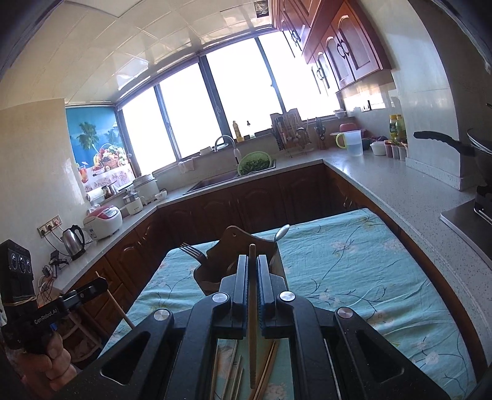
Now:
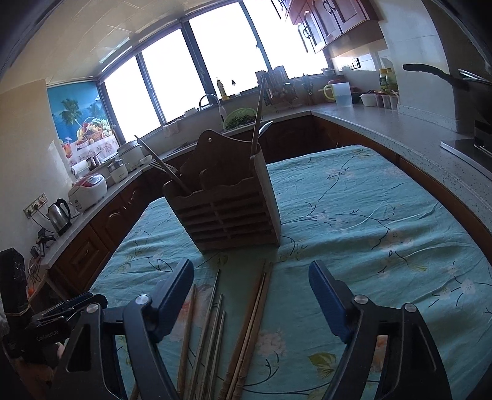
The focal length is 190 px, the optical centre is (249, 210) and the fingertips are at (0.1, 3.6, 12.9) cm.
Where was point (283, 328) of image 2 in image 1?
[285, 382]
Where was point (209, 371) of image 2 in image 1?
out of view
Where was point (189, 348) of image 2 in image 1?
[215, 393]
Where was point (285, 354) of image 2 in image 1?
[285, 399]
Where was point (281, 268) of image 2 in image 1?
[287, 339]
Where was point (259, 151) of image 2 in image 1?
[277, 251]
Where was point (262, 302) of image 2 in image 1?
[271, 364]
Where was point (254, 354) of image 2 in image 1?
[263, 398]
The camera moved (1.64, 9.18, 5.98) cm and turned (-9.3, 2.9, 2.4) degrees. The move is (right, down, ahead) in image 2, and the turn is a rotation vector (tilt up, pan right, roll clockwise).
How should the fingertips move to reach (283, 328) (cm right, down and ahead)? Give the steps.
Match in image 1: (285, 382)
Lens distortion: too large to triangulate
Estimated depth ≈ 16.2 cm
Right of the camera ≈ 3.4 cm
Down from the camera ≈ 11.8 cm
From the fingertips = (right, down, depth) - fingertips = (3.4, 11.8, 16.2) - (0.1, 3.6, 12.9) = (3.3, 8.2, 3.3) cm
Would the fingertips close on that exact spot? no
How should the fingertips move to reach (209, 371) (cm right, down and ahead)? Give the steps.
Match in image 1: out of view, so can't triangulate
Estimated depth ≈ 13.7 cm
Right of the camera ≈ -4.0 cm
Down from the camera ≈ 16.3 cm
From the fingertips = (right, down, depth) - fingertips = (-4.0, 16.3, 13.7) - (0.1, 3.6, 12.9) = (-4.1, 12.7, 0.8) cm
Would the fingertips close on that exact spot? no
